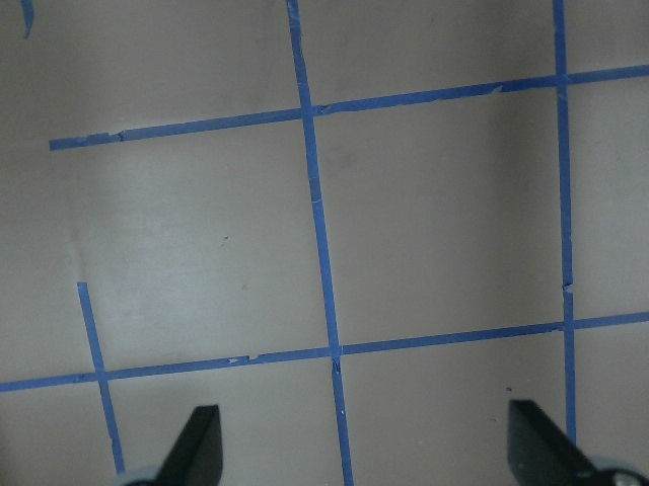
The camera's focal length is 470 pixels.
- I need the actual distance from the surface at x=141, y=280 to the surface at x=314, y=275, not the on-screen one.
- 176 millimeters.
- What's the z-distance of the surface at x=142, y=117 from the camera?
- 449 millimeters.
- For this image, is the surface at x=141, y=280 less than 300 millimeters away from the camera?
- No.
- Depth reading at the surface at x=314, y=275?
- 474 millimeters.
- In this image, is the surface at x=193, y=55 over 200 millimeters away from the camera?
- Yes.
